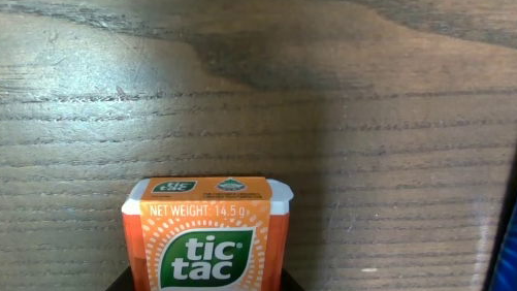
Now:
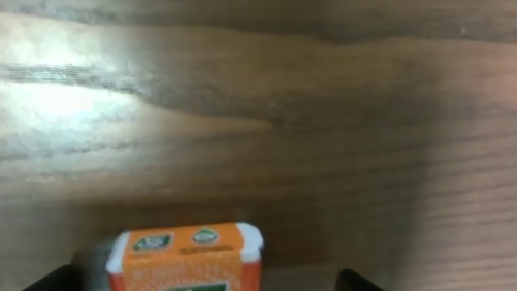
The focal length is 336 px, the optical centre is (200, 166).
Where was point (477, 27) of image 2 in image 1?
out of view
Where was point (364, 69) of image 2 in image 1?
out of view
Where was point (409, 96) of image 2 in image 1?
out of view
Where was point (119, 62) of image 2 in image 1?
out of view
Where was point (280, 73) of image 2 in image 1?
out of view
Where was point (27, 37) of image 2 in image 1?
out of view
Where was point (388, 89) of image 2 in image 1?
out of view
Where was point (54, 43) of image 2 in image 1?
out of view
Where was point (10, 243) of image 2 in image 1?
out of view
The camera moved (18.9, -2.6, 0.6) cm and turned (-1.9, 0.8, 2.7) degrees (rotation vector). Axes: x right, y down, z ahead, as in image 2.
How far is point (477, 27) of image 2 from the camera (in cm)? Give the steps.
Same point in image 1: out of view, so can't triangulate
Estimated depth ≈ 8.5 cm
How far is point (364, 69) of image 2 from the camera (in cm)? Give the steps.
Same point in image 1: out of view, so can't triangulate
Estimated depth ≈ 8.6 cm
